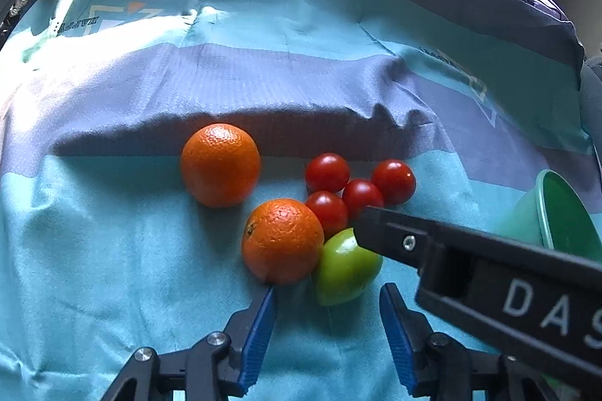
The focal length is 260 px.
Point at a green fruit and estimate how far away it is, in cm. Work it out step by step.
Location: (347, 267)
Endpoints: (322, 253), (362, 290)
Apparent span = √((362 − 322)² + (290 − 253)²) = 54 px
Actual span ≈ 2.8 cm
Depth = focal length × actual span ÷ apparent span = 260 × 2.8 ÷ 54 = 13.5 cm
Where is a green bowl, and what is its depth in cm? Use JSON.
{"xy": [552, 207], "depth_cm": 20.5}
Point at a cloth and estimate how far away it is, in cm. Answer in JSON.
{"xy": [342, 51], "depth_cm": 25.6}
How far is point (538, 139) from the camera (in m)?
0.45
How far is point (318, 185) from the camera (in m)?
0.15
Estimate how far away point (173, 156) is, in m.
0.13
